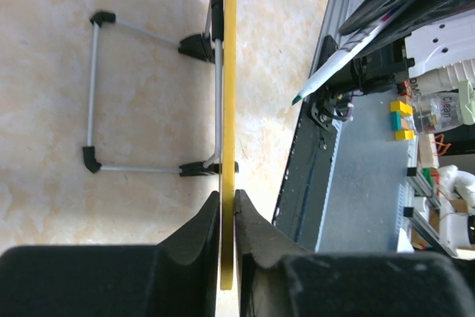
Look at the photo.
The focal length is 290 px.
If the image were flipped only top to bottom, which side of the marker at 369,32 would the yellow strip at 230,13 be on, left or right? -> left
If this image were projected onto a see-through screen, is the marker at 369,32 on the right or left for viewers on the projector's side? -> right
